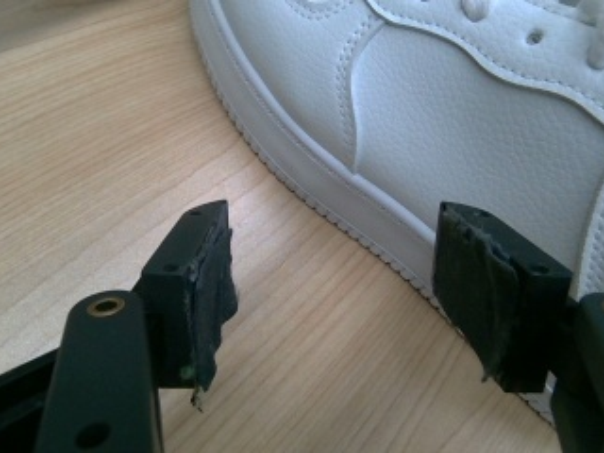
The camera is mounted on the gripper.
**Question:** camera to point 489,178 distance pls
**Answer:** 11.5 cm

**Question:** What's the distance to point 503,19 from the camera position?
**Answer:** 10.7 cm

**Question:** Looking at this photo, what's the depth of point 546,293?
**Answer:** 6.9 cm

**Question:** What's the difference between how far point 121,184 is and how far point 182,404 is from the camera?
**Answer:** 2.1 cm

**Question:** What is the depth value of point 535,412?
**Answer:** 15.6 cm

